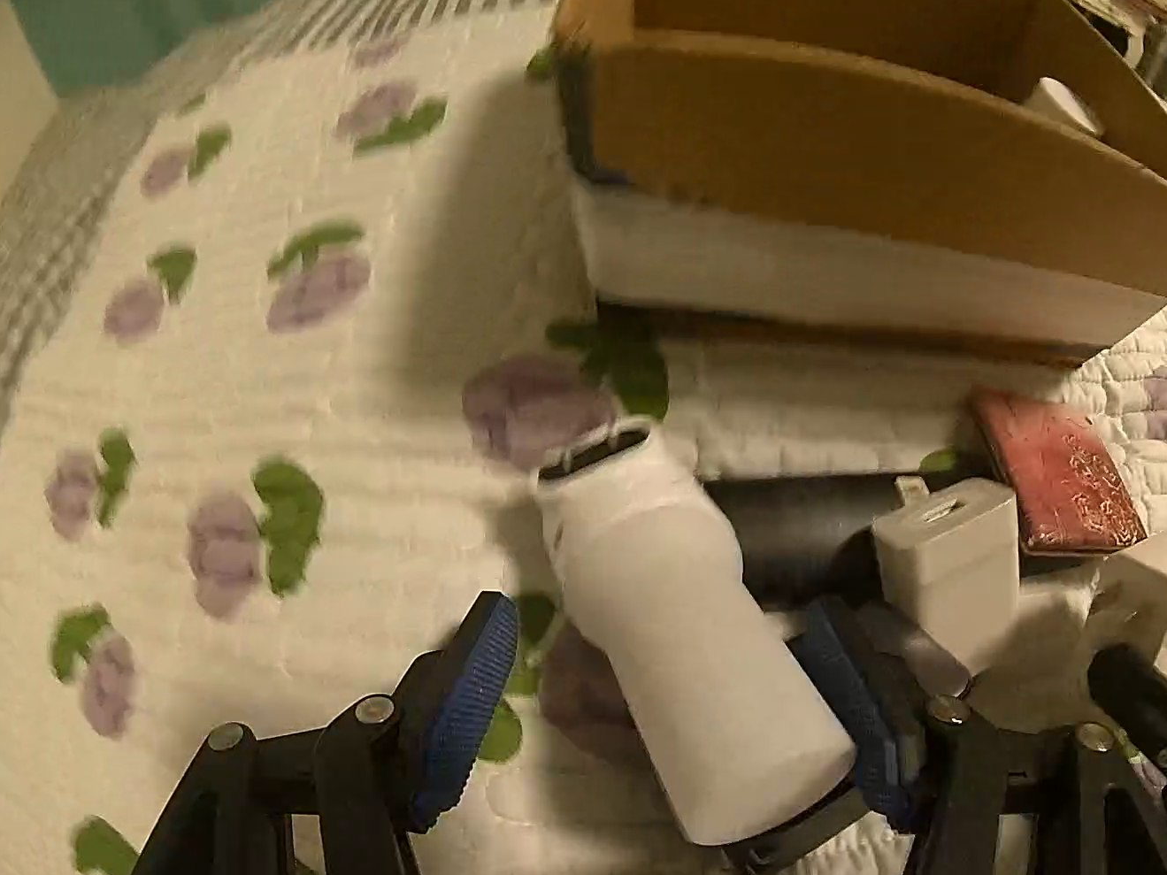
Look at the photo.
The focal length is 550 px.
Tell me the distance from the viewpoint to the flowered quilt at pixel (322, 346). Give it in cm. Number only.
17.0
is the white bottle at pixel (745, 741) thinner than 7 centimeters across
Yes.
